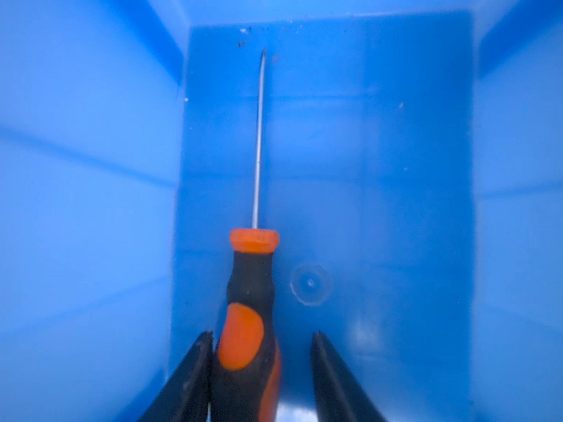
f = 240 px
Question: Is the screwdriver at <251, 292> less than 0.062 m from the camera? Answer yes or no.
Answer: No.

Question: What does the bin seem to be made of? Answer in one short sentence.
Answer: It seems to be made of plastic.

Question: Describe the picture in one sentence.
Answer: A pointed tool with an orange and black handle lies in a blue bin, with dark gripper fingers at the bottom edge.

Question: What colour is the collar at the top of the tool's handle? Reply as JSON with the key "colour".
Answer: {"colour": "orange"}

Question: the depth at the point at <512, 330>, in meters?
Answer: 0.086

Question: Please give distance of the point at <134, 349> from the screwdriver at <251, 292>. Report lengths in meters.
Answer: 0.050

Question: What's the distance to the point at <498, 321> from the camera position, in meters?
Answer: 0.090

